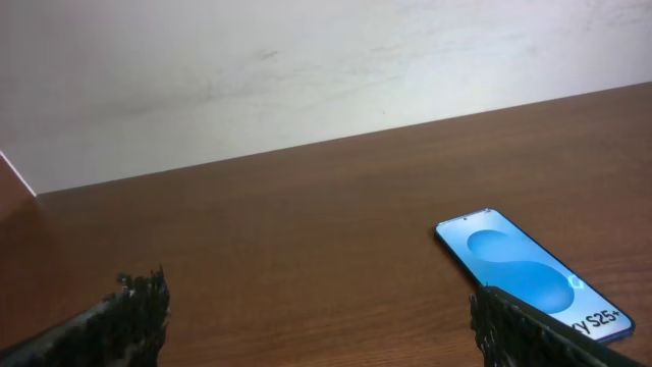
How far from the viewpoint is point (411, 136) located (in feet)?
1.91

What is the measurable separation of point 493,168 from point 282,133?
358 millimetres

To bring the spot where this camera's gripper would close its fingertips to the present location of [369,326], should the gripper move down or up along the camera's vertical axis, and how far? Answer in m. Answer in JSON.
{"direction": "down", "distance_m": 0.085}

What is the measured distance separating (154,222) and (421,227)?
0.38 meters

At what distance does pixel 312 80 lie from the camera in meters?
0.57

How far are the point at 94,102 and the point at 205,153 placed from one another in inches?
7.91

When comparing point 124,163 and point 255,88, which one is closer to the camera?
point 255,88

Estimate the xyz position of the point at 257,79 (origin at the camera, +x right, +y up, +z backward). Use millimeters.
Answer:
(-118, 179, -564)

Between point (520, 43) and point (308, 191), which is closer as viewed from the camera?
point (308, 191)

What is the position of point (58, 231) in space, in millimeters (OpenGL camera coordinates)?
(-415, -74, -507)

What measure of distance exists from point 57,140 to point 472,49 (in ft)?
2.48

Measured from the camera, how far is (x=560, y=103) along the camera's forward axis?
0.59 metres

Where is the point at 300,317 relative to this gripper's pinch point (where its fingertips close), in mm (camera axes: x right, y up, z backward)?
(-23, -86, -200)

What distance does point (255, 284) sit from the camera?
0.34 meters

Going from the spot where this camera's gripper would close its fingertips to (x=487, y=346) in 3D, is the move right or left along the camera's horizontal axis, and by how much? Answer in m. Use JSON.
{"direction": "right", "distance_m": 0.047}

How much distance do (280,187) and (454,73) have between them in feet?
1.19

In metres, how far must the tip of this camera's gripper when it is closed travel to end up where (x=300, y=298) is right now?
0.23

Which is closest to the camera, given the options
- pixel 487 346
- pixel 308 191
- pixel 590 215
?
pixel 487 346

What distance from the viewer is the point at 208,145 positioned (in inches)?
24.37

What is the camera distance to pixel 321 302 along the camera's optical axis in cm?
30.6

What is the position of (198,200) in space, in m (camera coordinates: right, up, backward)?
(-0.201, -0.025, -0.516)

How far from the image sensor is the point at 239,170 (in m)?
0.58

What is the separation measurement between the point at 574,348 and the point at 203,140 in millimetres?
626

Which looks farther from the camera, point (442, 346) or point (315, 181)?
point (315, 181)

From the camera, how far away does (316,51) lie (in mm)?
548

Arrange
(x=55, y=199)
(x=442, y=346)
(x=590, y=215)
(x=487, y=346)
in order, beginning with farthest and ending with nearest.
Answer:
(x=55, y=199), (x=590, y=215), (x=442, y=346), (x=487, y=346)

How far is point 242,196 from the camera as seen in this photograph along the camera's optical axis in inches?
19.74
